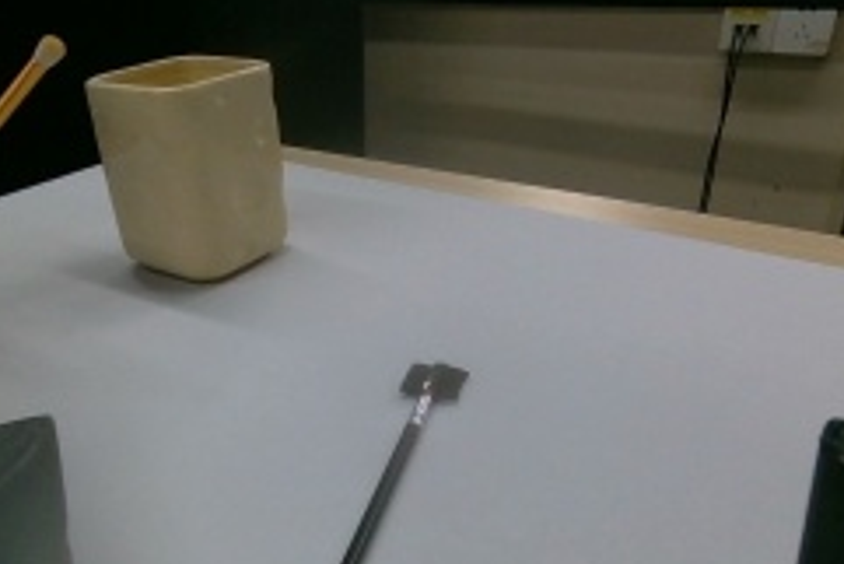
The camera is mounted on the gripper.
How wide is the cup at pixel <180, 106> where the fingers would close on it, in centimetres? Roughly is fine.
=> 10 centimeters
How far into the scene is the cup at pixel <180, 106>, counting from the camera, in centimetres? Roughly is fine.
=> 38 centimeters
